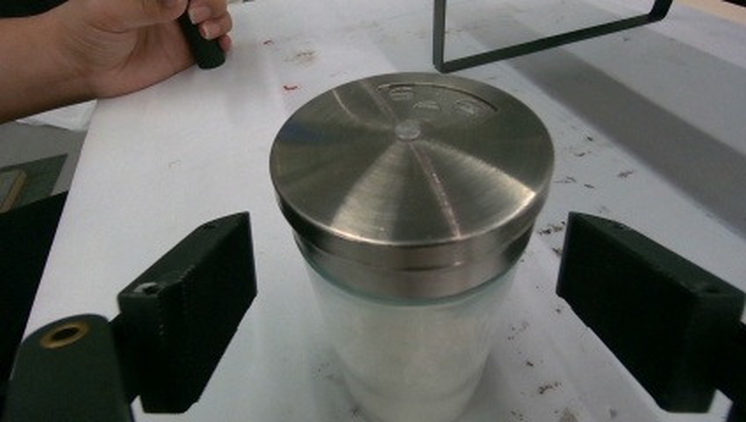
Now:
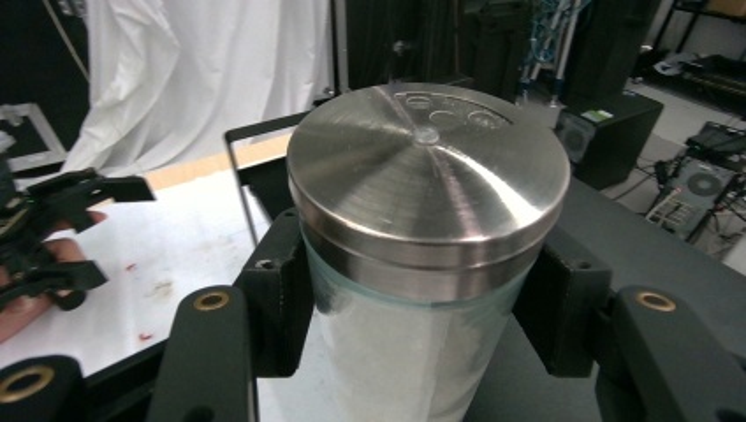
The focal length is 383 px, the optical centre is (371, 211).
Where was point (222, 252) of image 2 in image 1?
[368, 31]
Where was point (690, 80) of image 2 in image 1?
out of view
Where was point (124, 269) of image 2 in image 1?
[261, 43]
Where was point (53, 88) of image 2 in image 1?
out of view
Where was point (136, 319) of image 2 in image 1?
[278, 75]
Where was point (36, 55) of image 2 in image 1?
out of view
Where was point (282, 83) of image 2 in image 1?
out of view
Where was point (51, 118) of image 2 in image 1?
hidden
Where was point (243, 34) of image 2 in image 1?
out of view
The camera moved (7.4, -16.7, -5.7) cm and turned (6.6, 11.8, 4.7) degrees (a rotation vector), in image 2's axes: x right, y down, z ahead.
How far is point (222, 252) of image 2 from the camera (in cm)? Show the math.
In image 1: (368, 31)
Lens distortion: small
Without the rotation = (368, 31) rotated by (-6.6, -11.8, -4.7) degrees = (277, 82)
Parallax in y = 82 - 252 = -170 px
Pixels from centre = 82 - 211 = -129 px
Depth = (focal length * move down - pixels from centre * move ahead) / parallax = (383 * (-16.7) - (-129) * (-5.7)) / (-170) = (-6396.1 - 735.3) / (-170) = -7131.4 / (-170) = 41.9 cm
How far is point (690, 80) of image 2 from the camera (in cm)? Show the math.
In image 1: out of view, so can't triangulate
Estimated depth ≈ 233.7 cm
